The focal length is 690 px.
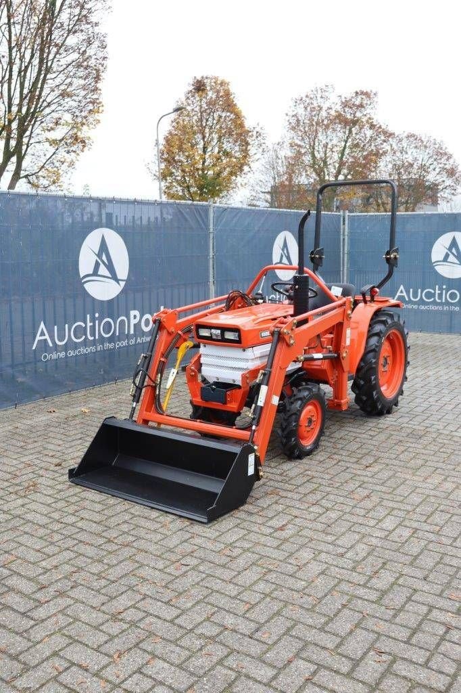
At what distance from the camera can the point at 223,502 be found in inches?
183

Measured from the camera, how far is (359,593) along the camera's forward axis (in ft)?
12.3

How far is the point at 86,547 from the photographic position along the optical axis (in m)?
4.30

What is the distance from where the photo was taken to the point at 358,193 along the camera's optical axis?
3225 centimetres

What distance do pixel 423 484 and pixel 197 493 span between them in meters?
1.77

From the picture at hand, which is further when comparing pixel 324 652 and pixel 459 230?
pixel 459 230

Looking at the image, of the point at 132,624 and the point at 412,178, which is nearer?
the point at 132,624

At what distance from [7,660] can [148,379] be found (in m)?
2.92

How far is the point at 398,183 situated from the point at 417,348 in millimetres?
24757

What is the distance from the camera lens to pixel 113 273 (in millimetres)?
8508

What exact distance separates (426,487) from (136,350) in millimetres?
4791

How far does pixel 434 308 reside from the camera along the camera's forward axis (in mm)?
12664

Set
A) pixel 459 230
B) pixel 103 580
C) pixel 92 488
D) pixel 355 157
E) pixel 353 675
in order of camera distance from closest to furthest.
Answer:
pixel 353 675 < pixel 103 580 < pixel 92 488 < pixel 459 230 < pixel 355 157

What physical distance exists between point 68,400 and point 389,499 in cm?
419

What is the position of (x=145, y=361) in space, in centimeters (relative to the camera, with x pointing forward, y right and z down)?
(584, -72, 12)

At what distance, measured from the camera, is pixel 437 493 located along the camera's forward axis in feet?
16.8

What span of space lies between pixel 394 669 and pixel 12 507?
9.59 feet

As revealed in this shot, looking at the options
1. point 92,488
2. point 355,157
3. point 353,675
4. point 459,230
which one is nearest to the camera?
point 353,675

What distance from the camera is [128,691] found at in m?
2.98

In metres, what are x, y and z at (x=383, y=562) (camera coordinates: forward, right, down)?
(4.08, 0.91, 1.29)

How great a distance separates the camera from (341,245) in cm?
1345

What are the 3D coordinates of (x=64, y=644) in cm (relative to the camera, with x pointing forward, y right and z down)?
(330, -80, 144)

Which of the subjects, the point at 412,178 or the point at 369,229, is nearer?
the point at 369,229
